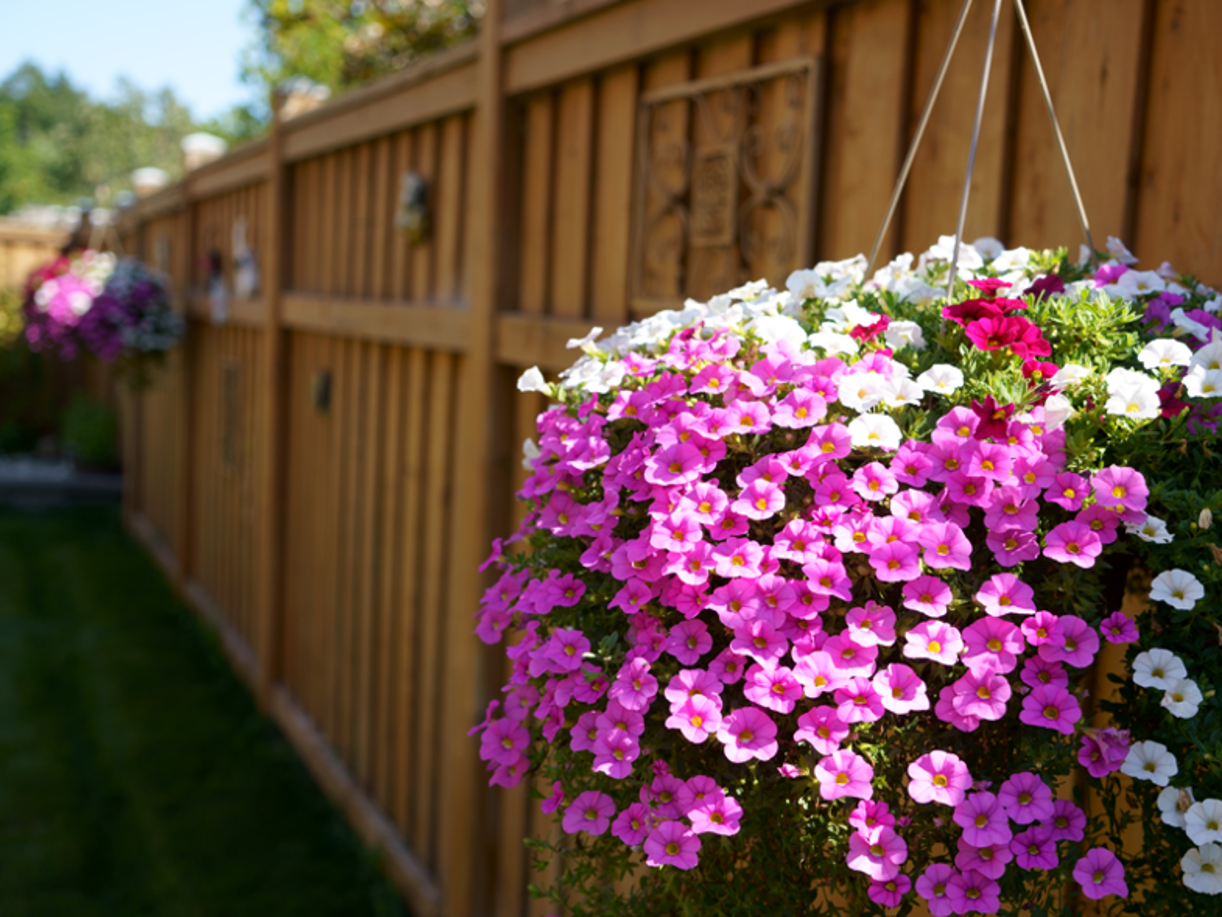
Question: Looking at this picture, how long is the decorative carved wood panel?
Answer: about 0.52 m

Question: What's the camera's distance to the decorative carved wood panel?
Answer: about 3.25 m

